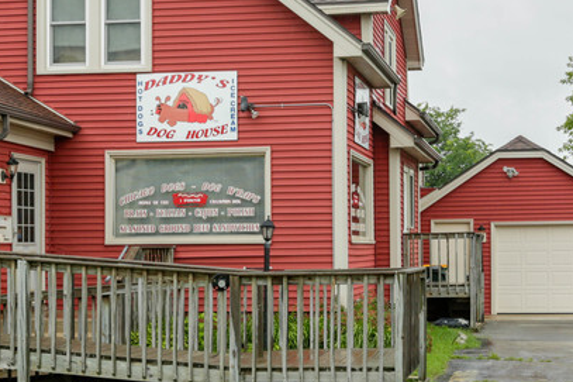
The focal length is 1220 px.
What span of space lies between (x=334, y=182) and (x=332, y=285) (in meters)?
6.23

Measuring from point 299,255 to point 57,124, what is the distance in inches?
150

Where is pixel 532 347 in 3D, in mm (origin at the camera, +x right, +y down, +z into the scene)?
(3564, 2259, 18342)

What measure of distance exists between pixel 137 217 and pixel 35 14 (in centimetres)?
332

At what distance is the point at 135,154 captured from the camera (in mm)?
17335

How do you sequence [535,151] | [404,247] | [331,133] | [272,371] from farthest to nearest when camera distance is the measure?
[535,151] > [404,247] > [331,133] > [272,371]

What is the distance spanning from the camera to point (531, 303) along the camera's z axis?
2976 centimetres

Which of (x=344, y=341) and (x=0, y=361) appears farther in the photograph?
(x=344, y=341)

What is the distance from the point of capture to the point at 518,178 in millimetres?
29784

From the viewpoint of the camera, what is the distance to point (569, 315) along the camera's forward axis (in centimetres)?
2958

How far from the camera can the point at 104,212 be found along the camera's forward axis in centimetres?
1735

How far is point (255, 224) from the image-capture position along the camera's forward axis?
677 inches

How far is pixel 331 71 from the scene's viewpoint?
16948 mm

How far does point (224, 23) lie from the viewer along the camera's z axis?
676 inches

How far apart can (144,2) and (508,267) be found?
1528 centimetres

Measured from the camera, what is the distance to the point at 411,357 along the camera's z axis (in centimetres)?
1161

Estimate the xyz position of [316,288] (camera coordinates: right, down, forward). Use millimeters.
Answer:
(252, 842, 10785)

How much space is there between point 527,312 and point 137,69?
1522 centimetres

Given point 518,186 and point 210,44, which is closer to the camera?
point 210,44

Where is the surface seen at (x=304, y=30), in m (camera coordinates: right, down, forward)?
(0.26, -2.23, 17.02)

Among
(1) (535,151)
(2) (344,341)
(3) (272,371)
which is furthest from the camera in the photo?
(1) (535,151)

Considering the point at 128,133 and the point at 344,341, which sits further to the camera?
the point at 128,133

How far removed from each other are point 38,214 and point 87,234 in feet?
2.64
